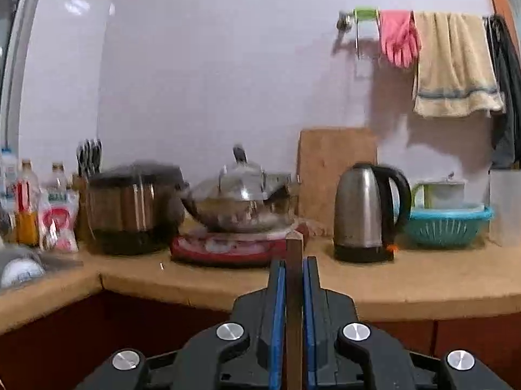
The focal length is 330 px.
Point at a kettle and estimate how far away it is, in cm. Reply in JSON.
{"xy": [364, 227], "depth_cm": 74.9}
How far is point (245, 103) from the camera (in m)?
1.181
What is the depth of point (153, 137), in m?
1.269
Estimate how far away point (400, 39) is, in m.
0.935
